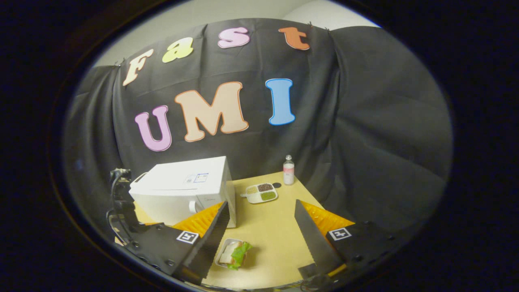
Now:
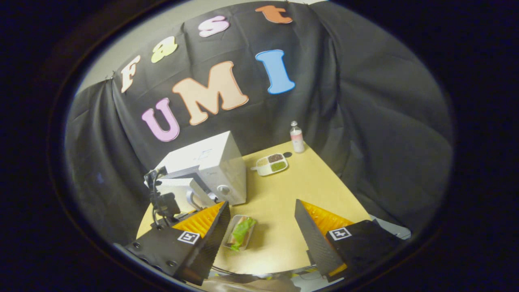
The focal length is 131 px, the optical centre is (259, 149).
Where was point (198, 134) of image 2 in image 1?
[190, 152]
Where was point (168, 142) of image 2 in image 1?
[157, 152]
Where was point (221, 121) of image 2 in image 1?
[216, 143]
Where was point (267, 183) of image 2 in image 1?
[257, 210]
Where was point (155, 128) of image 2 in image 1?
[145, 134]
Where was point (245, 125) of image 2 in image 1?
[239, 152]
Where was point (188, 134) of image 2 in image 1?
[180, 149]
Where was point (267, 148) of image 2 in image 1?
[257, 176]
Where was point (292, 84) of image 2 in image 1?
[293, 117]
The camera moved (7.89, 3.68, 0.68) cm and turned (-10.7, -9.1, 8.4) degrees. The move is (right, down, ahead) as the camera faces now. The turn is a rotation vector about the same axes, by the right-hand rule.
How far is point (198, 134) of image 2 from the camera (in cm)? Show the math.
Match in image 1: (190, 152)
Lens distortion: too large to triangulate
Depth ≈ 73.0 cm
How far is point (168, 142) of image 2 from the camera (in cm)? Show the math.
Match in image 1: (157, 152)
Lens distortion: too large to triangulate
Depth ≈ 72.9 cm
